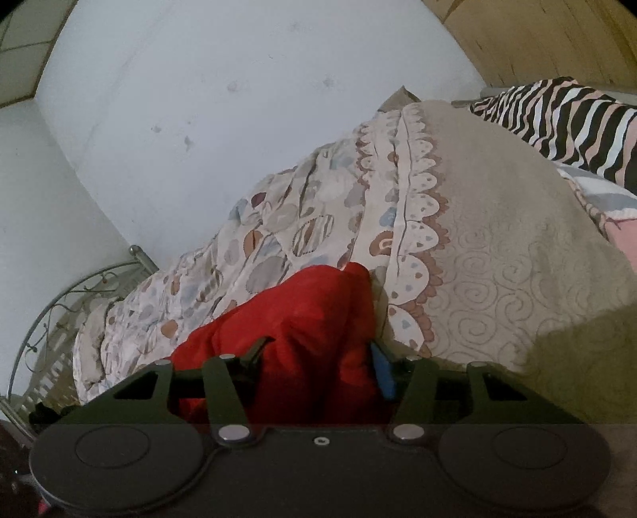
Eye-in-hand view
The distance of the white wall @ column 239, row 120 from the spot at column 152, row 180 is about 0.7 m.
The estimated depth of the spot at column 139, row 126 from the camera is 1.4 m.
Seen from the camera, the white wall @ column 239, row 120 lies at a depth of 1.3 m.
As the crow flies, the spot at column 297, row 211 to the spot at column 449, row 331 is 0.4 m.
